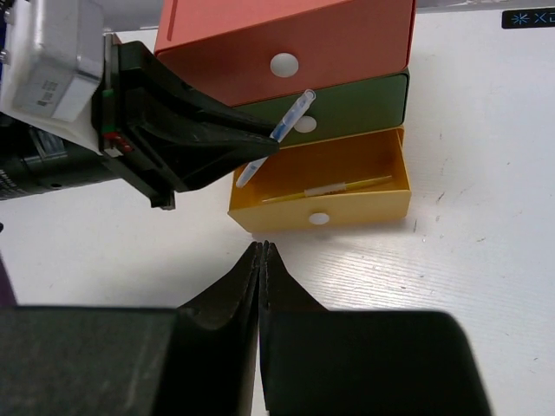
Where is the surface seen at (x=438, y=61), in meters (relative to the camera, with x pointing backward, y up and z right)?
(-0.445, 0.201, 0.213)

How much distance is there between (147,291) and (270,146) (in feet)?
0.89

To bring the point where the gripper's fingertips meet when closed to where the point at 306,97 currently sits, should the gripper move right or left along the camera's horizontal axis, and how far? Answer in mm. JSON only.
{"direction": "right", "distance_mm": 27}

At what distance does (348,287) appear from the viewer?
1.180 ft

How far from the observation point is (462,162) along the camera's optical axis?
1.248ft

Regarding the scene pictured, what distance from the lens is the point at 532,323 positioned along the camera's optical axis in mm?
302

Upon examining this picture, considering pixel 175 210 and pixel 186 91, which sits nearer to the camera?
pixel 186 91

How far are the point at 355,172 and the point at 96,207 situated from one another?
0.38 metres

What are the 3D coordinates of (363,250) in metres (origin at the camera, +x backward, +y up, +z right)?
(-0.371, -0.041, 0.094)

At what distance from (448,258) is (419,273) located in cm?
3.3

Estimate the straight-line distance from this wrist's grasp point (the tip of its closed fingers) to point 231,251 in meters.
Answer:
0.27

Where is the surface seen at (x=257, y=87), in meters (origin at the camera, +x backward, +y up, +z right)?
(-0.281, 0.105, -0.016)

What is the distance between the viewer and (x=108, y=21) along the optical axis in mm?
716

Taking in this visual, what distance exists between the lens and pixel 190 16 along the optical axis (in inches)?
10.09

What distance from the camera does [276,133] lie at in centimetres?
26.4

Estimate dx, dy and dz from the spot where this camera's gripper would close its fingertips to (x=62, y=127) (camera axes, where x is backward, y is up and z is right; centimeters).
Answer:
(-0.9, 5.7, -9.5)

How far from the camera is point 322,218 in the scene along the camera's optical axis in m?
0.35

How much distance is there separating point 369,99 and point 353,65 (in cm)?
4.3

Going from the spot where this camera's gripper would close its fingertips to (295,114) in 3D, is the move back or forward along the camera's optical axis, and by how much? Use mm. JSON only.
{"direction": "forward", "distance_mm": 101}

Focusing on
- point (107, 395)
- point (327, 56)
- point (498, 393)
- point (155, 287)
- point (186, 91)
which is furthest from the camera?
point (155, 287)

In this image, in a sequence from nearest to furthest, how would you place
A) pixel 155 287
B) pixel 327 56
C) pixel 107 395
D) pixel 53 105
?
pixel 107 395 → pixel 53 105 → pixel 327 56 → pixel 155 287

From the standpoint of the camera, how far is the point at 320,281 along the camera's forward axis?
14.60 inches

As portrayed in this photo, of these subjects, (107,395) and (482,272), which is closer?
(107,395)

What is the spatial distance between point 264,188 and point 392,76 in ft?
0.69

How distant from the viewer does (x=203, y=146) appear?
0.772 ft

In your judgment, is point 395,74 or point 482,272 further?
point 482,272

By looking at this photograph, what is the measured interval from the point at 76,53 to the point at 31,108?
3.3 cm
